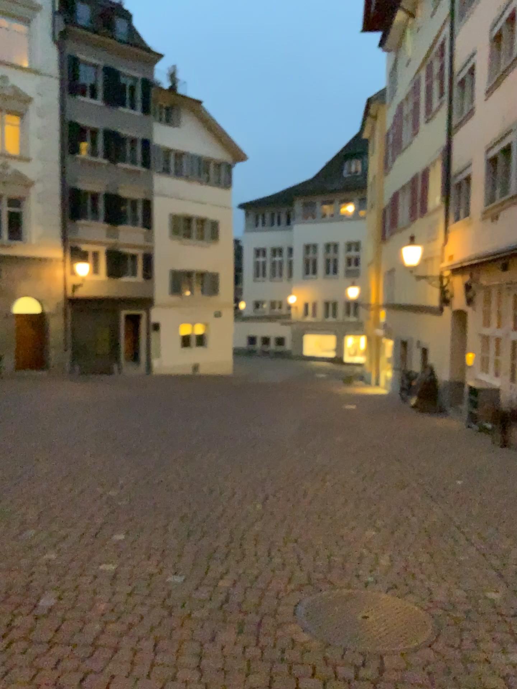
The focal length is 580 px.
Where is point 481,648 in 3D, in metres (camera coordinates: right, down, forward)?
(1.08, 1.49, 2.77)

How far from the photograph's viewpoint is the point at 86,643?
2.62 meters

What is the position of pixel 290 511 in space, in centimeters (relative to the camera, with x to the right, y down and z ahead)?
(28, 148, 491)

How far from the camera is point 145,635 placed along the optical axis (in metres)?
2.72

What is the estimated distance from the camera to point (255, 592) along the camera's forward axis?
3264 mm

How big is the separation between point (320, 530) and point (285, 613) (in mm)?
1481

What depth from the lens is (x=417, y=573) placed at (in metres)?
3.68

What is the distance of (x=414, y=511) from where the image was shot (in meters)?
4.99

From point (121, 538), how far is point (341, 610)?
66.9 inches

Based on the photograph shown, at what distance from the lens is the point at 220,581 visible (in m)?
3.39

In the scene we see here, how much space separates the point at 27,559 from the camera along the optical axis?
3553 mm

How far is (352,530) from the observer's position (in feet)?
14.7

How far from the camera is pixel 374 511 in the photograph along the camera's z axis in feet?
16.3

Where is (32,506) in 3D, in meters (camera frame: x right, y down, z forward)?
(-1.81, 1.36, 4.66)
